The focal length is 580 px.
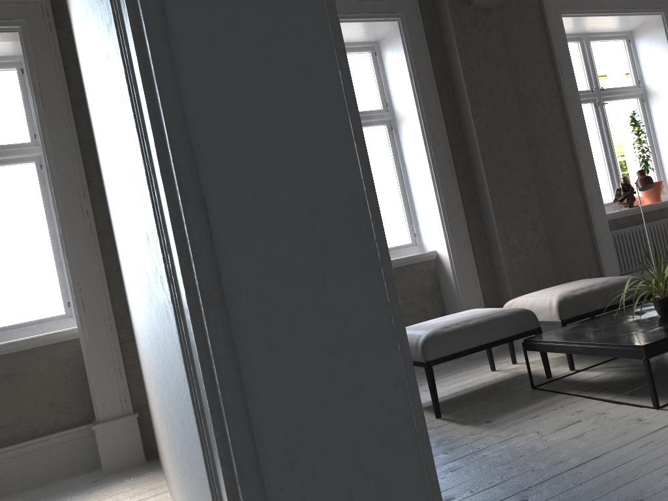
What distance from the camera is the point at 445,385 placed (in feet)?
12.8

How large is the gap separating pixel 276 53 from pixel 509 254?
4186 millimetres

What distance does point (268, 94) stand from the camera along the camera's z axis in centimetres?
59

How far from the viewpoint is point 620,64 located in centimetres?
1121

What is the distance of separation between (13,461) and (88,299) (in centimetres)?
106

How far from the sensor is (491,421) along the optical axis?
9.61ft

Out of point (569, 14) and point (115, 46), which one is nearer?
point (115, 46)

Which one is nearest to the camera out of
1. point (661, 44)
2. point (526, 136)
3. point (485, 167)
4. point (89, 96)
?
point (89, 96)

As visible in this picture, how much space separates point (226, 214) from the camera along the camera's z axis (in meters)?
0.56

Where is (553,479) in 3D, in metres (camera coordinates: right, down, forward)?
(0.71, 0.84, 2.10)

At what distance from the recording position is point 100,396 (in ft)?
11.4

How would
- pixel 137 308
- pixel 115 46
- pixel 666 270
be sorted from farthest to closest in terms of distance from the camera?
pixel 666 270, pixel 137 308, pixel 115 46

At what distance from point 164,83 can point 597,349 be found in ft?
8.96

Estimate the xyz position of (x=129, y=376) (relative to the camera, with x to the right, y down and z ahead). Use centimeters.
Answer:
(-143, 78, 359)

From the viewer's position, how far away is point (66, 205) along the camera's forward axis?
11.6 feet

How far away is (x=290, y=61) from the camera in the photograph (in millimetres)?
607

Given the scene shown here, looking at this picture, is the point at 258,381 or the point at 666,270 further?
the point at 666,270

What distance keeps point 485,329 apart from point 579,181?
2489mm

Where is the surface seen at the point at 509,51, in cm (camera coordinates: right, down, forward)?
(131, -174, 506)

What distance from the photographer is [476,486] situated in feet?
7.16

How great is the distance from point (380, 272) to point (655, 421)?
2.31 meters

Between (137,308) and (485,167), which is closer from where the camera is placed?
(137,308)

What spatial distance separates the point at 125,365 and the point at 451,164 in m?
2.82
